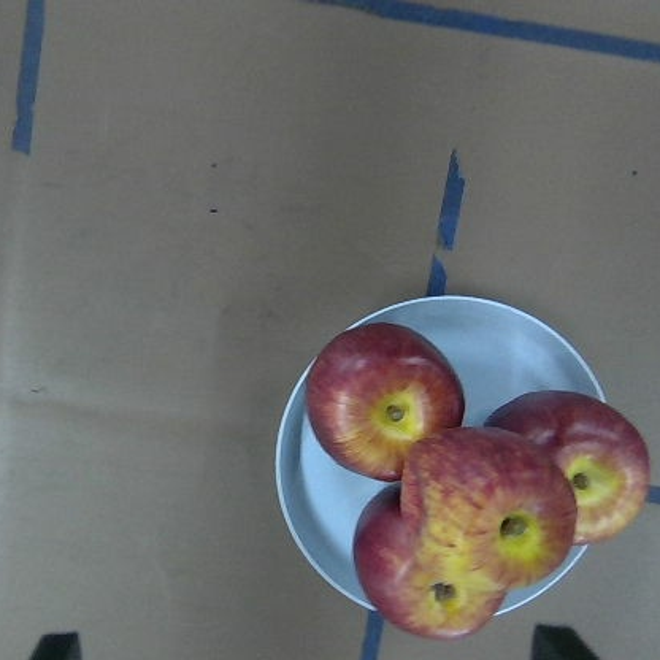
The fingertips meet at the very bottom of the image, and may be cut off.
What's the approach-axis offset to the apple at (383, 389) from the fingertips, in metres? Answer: Something like 0.185 metres.
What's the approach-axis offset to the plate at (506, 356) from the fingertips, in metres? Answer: Something like 0.248 metres.
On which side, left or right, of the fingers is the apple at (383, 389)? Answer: From what I can see, right.
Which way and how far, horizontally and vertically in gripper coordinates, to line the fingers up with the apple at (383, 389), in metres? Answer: Move 0.050 metres right and 0.038 metres up.
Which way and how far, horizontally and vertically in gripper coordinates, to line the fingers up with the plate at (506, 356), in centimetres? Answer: It's 12.9 centimetres right and 4.9 centimetres up in the gripper's frame.
